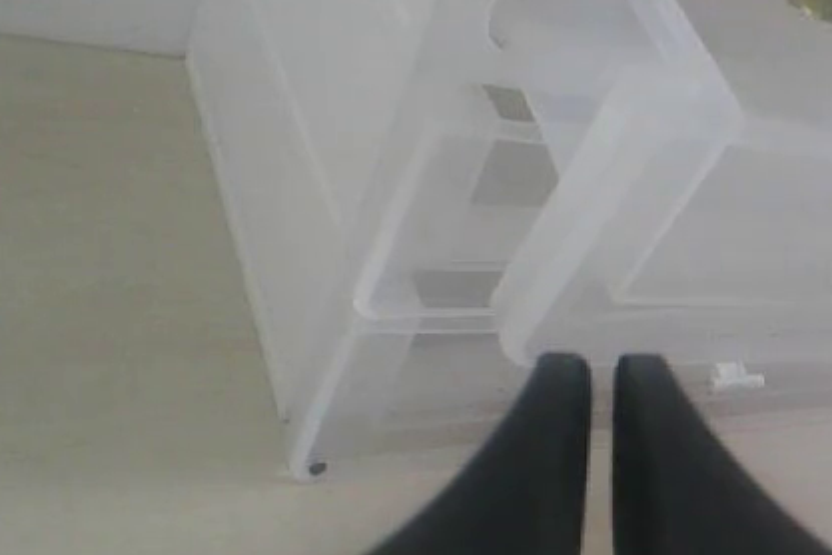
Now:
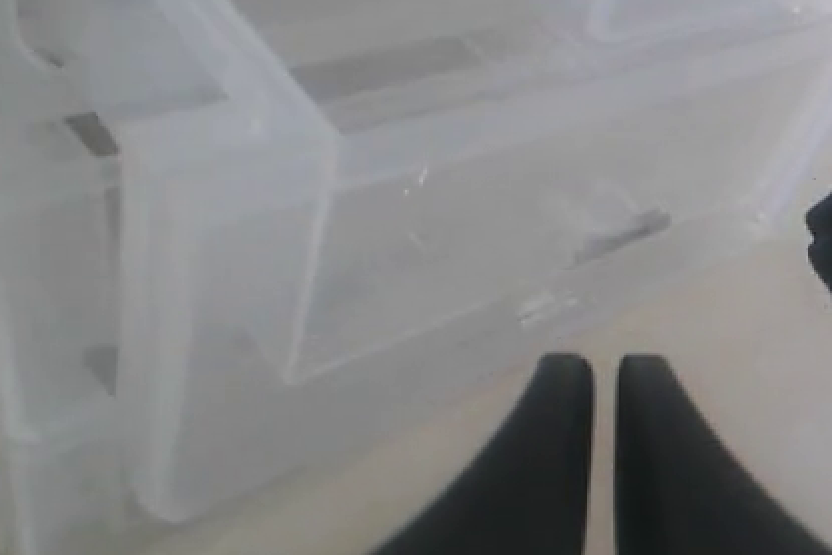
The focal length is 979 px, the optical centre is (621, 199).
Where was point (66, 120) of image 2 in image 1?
[485, 88]
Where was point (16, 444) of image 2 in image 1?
[356, 316]
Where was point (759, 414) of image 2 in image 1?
out of view
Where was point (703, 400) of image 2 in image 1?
out of view
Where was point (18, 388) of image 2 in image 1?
[376, 272]
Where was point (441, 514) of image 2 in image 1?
on the gripper
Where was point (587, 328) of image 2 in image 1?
[766, 420]
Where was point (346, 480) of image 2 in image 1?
hidden
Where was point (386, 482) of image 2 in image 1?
hidden
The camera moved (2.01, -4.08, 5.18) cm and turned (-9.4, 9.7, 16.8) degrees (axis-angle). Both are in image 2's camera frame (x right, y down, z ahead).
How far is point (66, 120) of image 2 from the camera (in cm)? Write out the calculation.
In image 1: (485, 88)
Lens distortion: small
Without the rotation = (485, 88) rotated by (9.4, -9.7, -16.8) degrees = (252, -12)
Shift in x = 252 - 66 = 186 px
Pixels from centre = 252 - 621 = -369 px
Depth = (focal length * move right - pixels from centre * move ahead) / shift = (979 * 2.01 - (-369) * 5.18) / 186 = (1967.79 - (-1911.42)) / 186 = 3879.21 / 186 = 20.9 cm
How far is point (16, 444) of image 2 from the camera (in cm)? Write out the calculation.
In image 1: (356, 316)
Lens distortion: too large to triangulate
Depth ~ 23.6 cm
